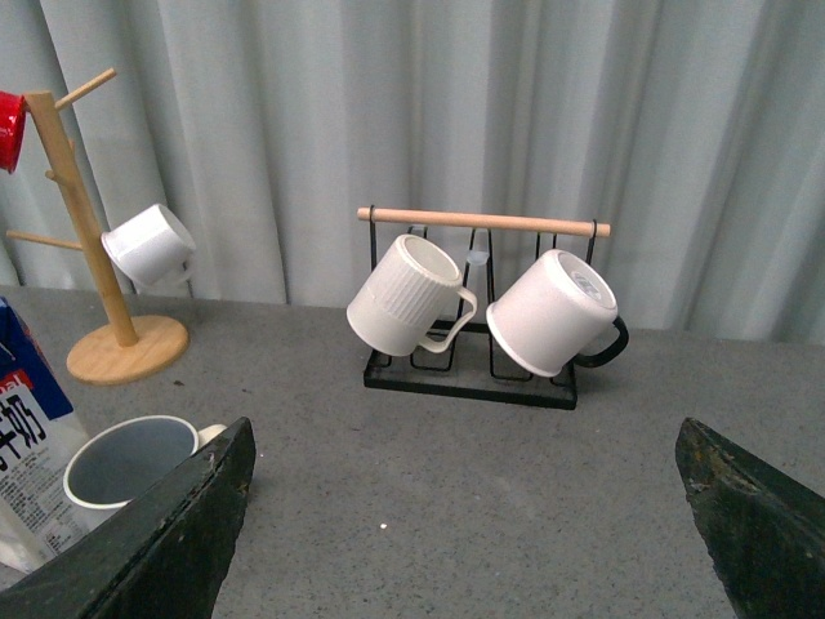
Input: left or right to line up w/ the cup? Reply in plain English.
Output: Left.
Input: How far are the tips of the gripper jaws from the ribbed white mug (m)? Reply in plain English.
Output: 0.381 m from the fingertips.
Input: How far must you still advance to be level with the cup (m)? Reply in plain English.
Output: 0.195 m along the approach axis.
